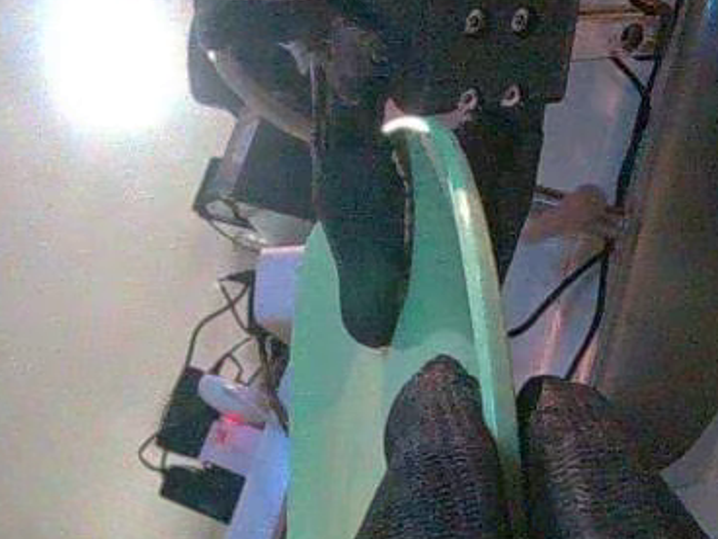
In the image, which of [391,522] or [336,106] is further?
[336,106]

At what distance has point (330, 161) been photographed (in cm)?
17.4

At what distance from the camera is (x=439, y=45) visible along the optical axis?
17.1cm

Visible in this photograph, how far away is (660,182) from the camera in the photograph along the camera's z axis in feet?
1.858

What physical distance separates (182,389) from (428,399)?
661mm

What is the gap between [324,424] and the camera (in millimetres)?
223

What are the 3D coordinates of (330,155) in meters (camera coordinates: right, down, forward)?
(-0.006, -0.024, 0.174)

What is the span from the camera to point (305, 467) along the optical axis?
233 mm

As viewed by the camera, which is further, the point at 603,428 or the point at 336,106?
the point at 336,106

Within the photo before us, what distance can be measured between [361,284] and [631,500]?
0.390 ft

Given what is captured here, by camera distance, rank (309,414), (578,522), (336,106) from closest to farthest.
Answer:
(578,522)
(336,106)
(309,414)

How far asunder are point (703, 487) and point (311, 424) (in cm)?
11.4

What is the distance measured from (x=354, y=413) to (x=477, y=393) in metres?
0.120

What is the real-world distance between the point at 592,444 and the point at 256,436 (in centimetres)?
65.8

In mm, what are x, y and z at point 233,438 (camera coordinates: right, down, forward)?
(-113, 153, 711)

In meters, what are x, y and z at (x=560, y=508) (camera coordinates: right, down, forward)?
(0.018, 0.021, 0.067)

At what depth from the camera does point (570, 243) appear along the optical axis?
64.3cm

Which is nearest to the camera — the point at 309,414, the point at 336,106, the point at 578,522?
the point at 578,522

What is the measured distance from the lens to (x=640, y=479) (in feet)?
0.224

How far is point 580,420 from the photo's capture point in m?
0.077

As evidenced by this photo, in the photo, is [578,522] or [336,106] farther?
[336,106]

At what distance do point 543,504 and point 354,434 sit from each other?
0.136m

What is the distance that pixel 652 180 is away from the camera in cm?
57.8
